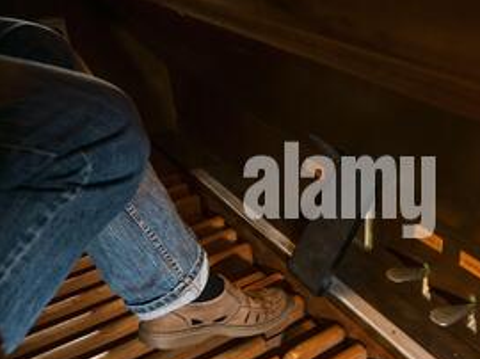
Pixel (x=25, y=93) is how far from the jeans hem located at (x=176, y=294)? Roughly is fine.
0.5 m
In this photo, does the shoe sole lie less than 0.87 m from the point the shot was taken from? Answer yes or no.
No
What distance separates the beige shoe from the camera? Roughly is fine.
1.3 m
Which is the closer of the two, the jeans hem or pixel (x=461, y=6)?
Pixel (x=461, y=6)
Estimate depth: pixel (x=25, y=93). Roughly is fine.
0.8 m
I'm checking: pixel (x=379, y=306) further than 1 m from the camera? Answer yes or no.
Yes
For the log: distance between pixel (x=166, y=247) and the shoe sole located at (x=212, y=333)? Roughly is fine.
0.2 m
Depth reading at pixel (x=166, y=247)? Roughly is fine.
1.2 m
